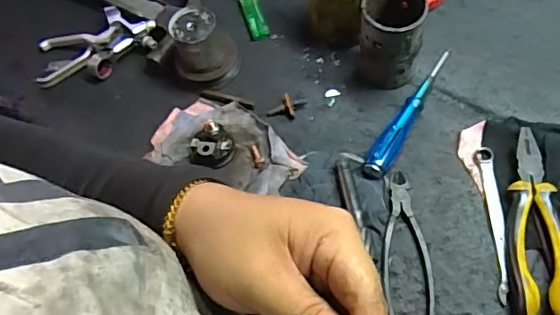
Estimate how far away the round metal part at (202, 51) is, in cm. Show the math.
Opposite edges: (202, 7), (202, 86)
True size parallel to the image plane ≈ 9.0 cm
Size in pixels = 86 - 7 = 79 px
Focal length ≈ 530 px
Depth = focal length * true size / size in pixels = 530 * 9.0 / 79 = 60.4 cm
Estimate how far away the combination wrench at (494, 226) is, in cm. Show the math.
Opposite edges: (481, 148), (507, 304)
True size parallel to the image plane ≈ 15.8 cm
Size in pixels = sqrt((507 - 481)^2 + (304 - 148)^2) = 158 px
Depth = focal length * true size / size in pixels = 530 * 15.8 / 158 = 53.0 cm
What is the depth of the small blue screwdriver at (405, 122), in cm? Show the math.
Opposite edges: (449, 52), (368, 175)
True size parallel to the image plane ≈ 16.4 cm
Size in pixels = sqrt((449 - 368)^2 + (175 - 52)^2) = 147 px
Depth = focal length * true size / size in pixels = 530 * 16.4 / 147 = 59.1 cm
